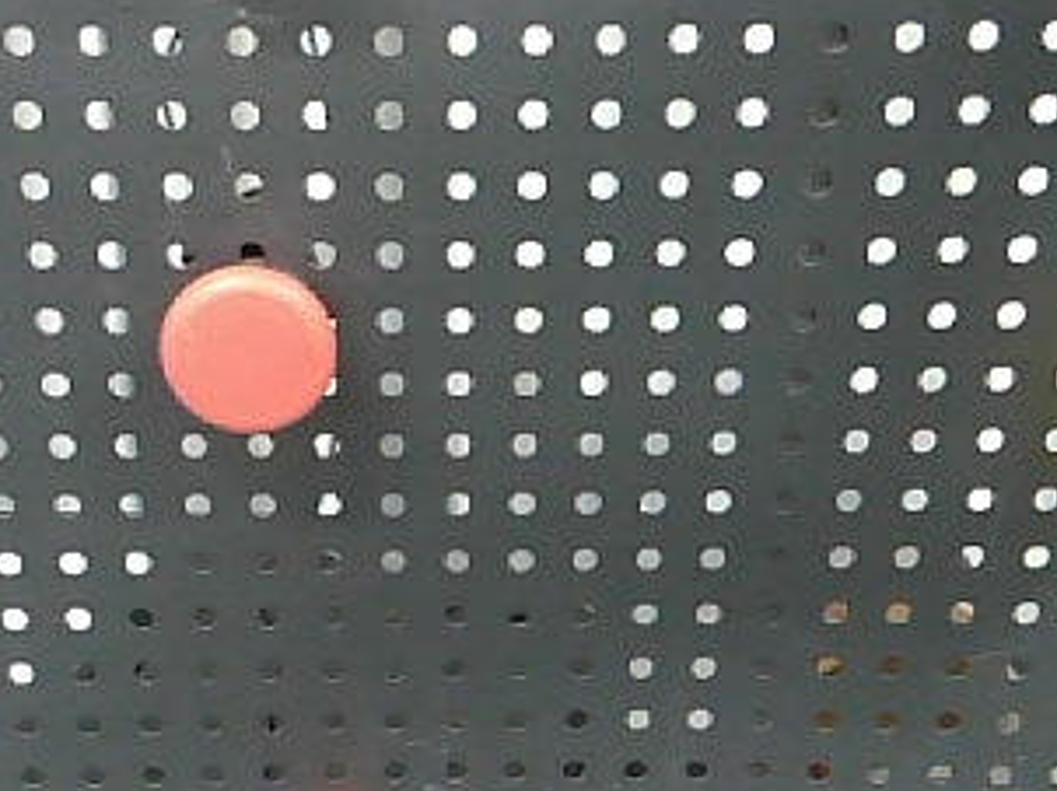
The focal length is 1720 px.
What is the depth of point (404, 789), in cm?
45.6
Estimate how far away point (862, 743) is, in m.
0.447
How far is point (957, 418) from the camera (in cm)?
40.8
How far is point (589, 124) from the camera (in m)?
0.376
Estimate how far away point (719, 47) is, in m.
0.369
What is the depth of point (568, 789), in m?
0.455
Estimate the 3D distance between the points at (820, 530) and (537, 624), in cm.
7.3
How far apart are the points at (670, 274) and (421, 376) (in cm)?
6.2
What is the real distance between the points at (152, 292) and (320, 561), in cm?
7.9
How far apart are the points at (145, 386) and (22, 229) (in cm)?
4.5
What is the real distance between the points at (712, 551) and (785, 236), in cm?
8.0
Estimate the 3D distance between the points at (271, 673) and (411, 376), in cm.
8.8
